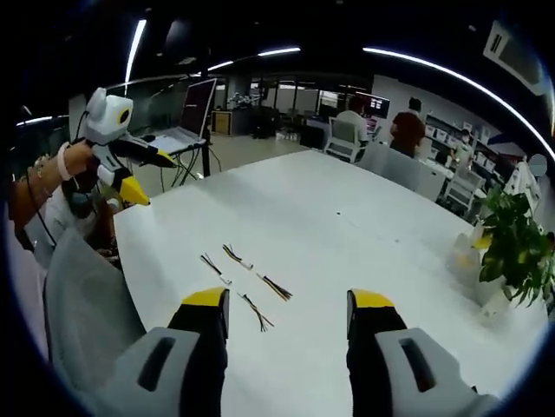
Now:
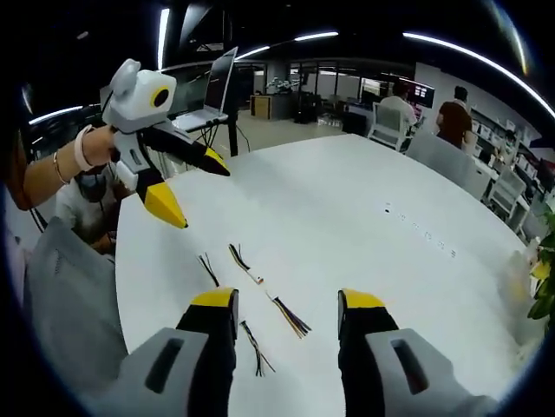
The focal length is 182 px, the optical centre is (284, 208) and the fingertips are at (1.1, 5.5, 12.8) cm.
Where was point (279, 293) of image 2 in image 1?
[265, 274]
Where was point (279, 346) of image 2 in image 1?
[272, 308]
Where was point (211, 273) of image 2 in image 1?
[213, 266]
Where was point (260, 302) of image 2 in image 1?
[253, 282]
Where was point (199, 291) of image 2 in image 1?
[198, 285]
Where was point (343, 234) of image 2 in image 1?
[307, 233]
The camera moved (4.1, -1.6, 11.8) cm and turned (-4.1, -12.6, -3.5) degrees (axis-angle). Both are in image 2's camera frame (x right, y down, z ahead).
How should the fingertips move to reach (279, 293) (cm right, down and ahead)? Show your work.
Match in image 1: (265, 274)
Lens distortion: too large to triangulate
Estimated depth ~ 24.1 cm
Right of the camera ~ -0.7 cm
Down from the camera ~ 12.2 cm
From the fingertips = (right, down, depth) - fingertips = (-0.7, 12.2, 24.1) - (1.1, 5.5, 12.8) = (-1.8, 6.7, 11.3) cm
Would closing now pinch that exact spot? no
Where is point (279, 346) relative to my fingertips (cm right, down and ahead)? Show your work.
Match in image 1: (272, 308)
Lens distortion: too large to triangulate
Estimated depth ~ 17.9 cm
Right of the camera ~ -0.6 cm
Down from the camera ~ 17.0 cm
From the fingertips = (right, down, depth) - fingertips = (-0.6, 17.0, 17.9) - (1.1, 5.5, 12.8) = (-1.7, 11.5, 5.1) cm
Would closing now pinch that exact spot? no
